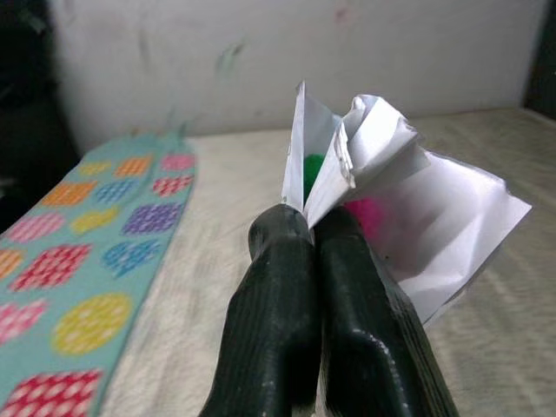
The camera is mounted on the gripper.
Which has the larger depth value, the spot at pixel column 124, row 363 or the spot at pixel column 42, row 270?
That would be the spot at pixel column 42, row 270.
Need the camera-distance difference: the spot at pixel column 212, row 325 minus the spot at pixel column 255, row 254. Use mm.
Just about 514 mm.
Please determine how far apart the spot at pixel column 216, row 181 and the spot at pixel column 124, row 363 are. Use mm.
Looks like 575 mm.
